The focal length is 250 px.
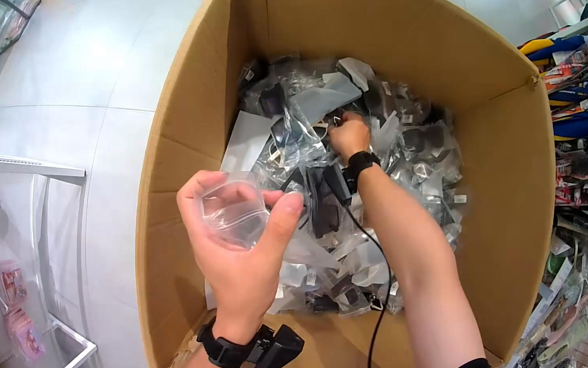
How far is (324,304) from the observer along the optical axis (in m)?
0.595

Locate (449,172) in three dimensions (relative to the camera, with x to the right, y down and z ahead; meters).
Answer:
(0.414, -0.035, 0.561)

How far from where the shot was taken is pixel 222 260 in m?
0.175

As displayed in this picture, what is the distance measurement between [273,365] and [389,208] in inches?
9.18

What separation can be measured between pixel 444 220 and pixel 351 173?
339 millimetres

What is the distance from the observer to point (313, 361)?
342 mm

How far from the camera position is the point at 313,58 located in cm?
50.5

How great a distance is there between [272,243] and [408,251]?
0.175 metres

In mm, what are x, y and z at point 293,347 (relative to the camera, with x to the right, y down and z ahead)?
(-3, 154, 195)

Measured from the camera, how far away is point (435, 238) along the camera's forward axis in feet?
0.781

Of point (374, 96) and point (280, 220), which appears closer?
point (280, 220)

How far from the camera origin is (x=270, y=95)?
483mm

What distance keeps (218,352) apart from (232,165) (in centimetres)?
36.8

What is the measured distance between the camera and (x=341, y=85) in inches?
18.87

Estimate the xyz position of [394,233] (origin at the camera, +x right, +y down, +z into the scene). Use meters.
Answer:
(0.123, 0.061, 0.279)

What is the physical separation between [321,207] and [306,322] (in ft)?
0.902

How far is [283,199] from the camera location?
173mm

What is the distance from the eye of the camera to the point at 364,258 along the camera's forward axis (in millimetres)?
502

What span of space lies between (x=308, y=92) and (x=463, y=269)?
57.3cm
